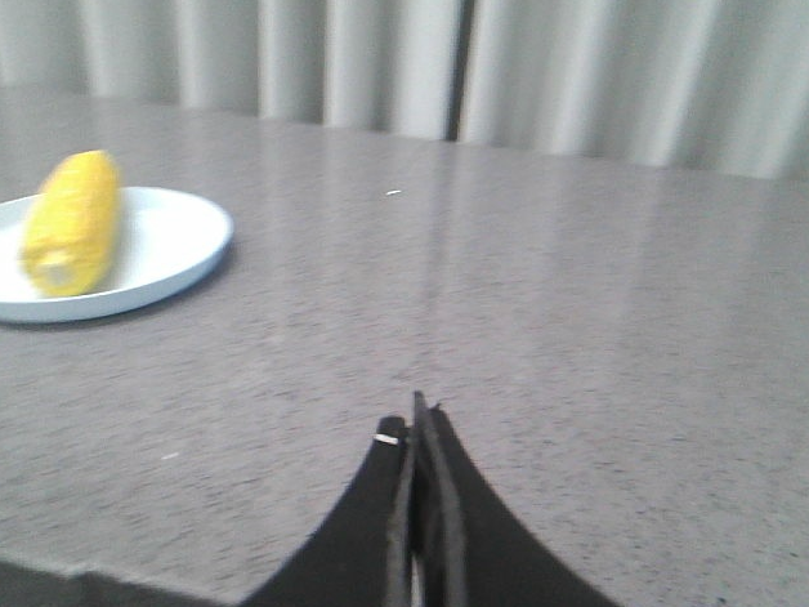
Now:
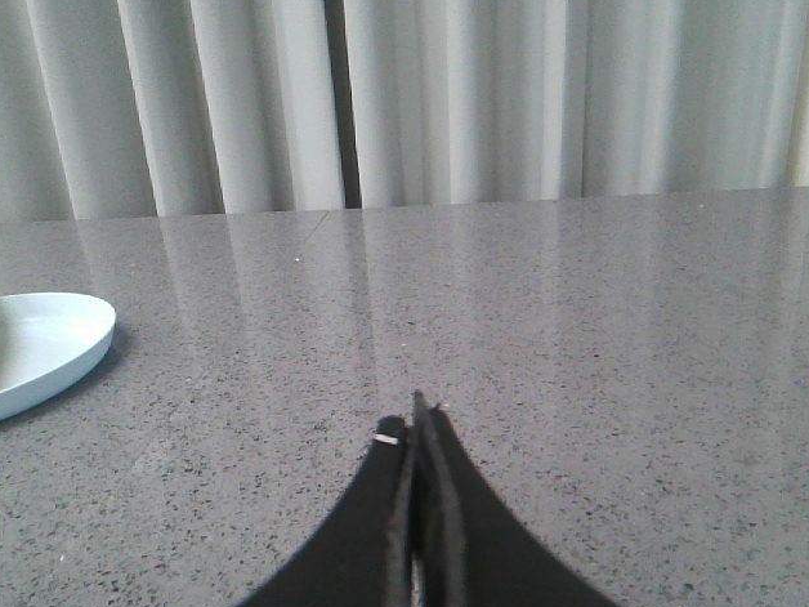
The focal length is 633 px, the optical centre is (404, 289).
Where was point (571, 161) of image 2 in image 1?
[688, 129]
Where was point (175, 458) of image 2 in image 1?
[270, 380]
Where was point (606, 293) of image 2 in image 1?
[696, 285]
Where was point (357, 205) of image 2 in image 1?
[459, 139]
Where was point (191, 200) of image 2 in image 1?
[298, 104]
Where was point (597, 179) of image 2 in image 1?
[711, 151]
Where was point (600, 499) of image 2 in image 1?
[653, 501]
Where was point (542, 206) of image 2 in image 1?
[647, 173]
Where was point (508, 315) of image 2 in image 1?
[592, 292]
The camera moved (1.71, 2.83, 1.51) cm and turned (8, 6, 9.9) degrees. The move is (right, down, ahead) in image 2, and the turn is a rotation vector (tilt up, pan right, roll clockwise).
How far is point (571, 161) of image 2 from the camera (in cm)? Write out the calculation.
Same point in image 1: (688, 129)
Lens distortion: small
With the camera's turn undone = (688, 129) rotated by (-8, -6, -9.9) degrees = (583, 187)
Parallax in y = 187 − 161 = 26 px
Pixels from centre = 187 − 289 = -102 px
Depth = (focal length × move down − pixels from centre × move ahead) / parallax = (633 × 2.83 − (-102) × 1.51) / 26 = (1791.39 − (-154.02)) / 26 = 1945.41 / 26 = 74.8 cm
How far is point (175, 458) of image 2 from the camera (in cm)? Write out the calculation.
Same point in image 1: (270, 380)
Lens distortion: small
With the camera's turn undone = (270, 380) rotated by (-8, -6, -9.9) degrees = (220, 506)
Parallax in y = 506 − 458 = 48 px
Pixels from centre = 506 − 289 = 217 px
Depth = (focal length × move down − pixels from centre × move ahead) / parallax = (633 × 2.83 − 217 × 1.51) / 48 = (1791.39 − 327.67) / 48 = 1463.72 / 48 = 30.5 cm
